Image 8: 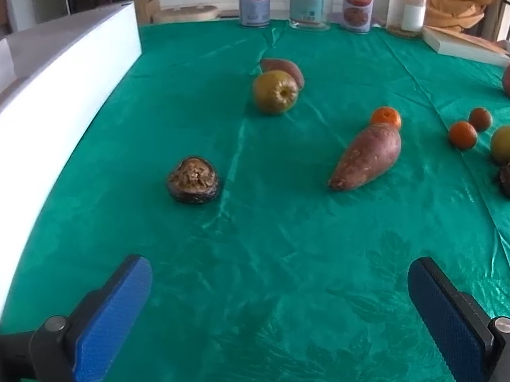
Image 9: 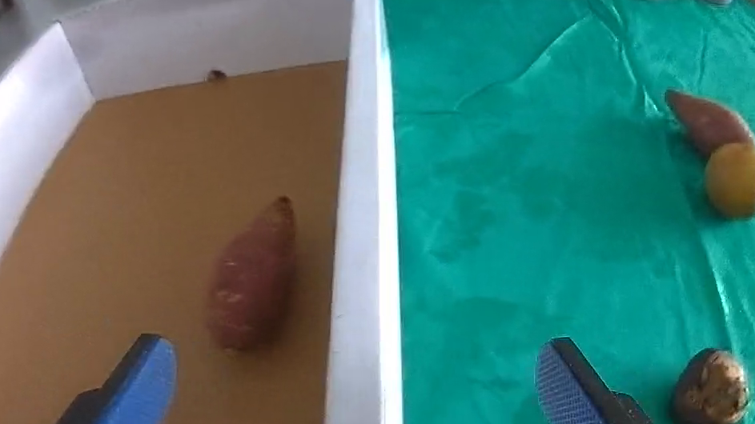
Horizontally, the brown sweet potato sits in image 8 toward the right.
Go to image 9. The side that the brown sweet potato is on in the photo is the left.
